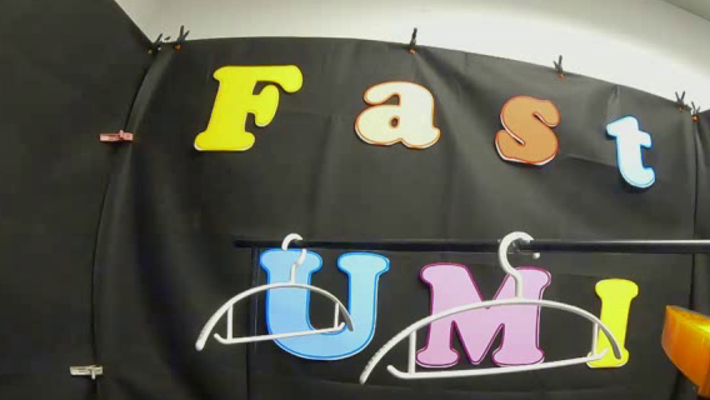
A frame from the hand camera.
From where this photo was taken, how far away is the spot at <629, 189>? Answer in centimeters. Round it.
102 cm or so.
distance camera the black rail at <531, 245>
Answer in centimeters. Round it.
It's about 41 cm away.
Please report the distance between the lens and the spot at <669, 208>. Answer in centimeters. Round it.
Roughly 101 cm from the viewpoint.
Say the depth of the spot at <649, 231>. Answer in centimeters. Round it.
The depth is 99 cm.
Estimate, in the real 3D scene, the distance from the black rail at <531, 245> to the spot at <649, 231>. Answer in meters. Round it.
Approximately 0.90 m.
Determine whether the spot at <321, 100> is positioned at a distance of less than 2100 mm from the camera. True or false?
True.
